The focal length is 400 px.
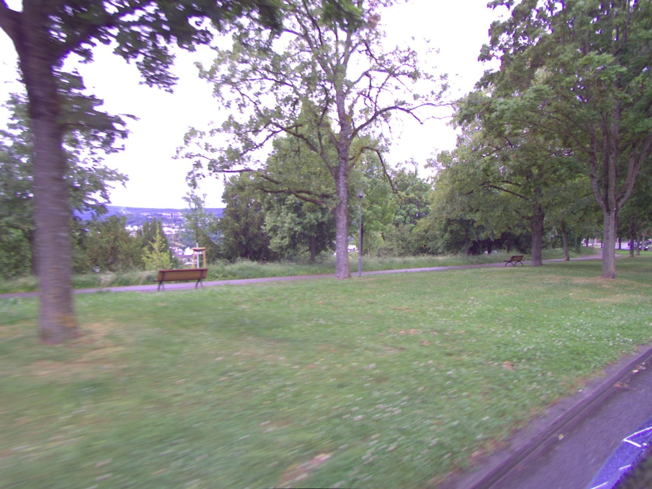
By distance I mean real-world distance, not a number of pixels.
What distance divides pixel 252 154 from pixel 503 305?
38.5 feet

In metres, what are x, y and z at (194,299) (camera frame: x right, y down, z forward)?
(-2.78, 1.12, 8.49)

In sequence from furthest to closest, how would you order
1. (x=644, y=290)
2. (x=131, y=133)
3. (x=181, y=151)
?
(x=181, y=151)
(x=644, y=290)
(x=131, y=133)

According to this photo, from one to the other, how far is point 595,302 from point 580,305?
582 mm

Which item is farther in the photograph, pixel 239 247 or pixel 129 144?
pixel 239 247

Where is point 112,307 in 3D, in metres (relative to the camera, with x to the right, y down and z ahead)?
(-3.99, 1.14, 7.44)

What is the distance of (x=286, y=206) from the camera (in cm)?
2379

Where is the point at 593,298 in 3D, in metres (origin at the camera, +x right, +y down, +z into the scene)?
(6.32, 1.23, 9.83)

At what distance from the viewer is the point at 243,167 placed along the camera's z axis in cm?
1463

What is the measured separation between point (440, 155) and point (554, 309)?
1743 centimetres

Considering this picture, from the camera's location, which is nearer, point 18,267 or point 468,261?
point 18,267

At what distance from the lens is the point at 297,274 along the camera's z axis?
2176 cm

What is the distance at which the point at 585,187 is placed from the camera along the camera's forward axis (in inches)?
879

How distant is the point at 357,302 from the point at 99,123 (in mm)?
5627

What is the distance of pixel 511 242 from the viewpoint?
43297 millimetres

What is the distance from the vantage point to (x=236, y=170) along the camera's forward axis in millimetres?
14502

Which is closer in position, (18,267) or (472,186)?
(18,267)

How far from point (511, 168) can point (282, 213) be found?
42.1 ft

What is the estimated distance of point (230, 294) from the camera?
9707 millimetres

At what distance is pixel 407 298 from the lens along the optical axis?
29.9ft

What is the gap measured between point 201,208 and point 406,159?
402 inches

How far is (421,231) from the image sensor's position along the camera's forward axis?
5666cm

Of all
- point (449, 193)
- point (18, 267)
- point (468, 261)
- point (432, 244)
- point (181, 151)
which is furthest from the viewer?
point (432, 244)
